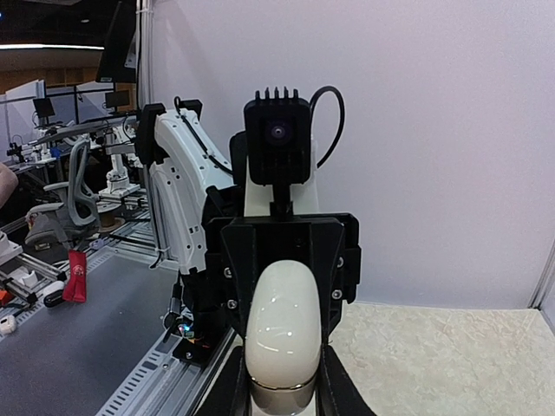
[request] Relative to pixel column 406, row 151, how far back does pixel column 49, row 51 sit? I need it in centimetres. Round it. Format: JSON
[reply] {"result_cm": 269}
[request] Relative to pixel column 535, row 244, how far back does pixel column 48, row 268 sit? I need it in centimetres. Round it. Format: JSON
[reply] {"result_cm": 15}
[request] Relative to pixel column 86, row 402, how far back does pixel column 470, row 143 sit? I need it in centimetres. Round it. Format: JSON
[reply] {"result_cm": 15}
[request] Pixel column 341, row 181 is how far from the camera? I need it in centimetres. Round it. Format: JSON
[reply] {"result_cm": 59}
